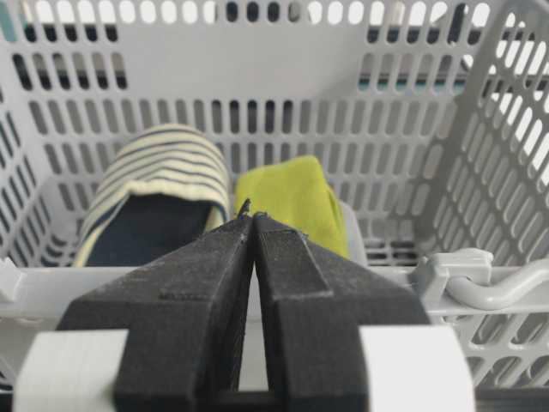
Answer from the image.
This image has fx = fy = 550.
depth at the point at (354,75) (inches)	19
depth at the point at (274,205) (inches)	17
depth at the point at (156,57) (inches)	18
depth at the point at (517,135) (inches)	16
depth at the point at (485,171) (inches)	18
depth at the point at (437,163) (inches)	21
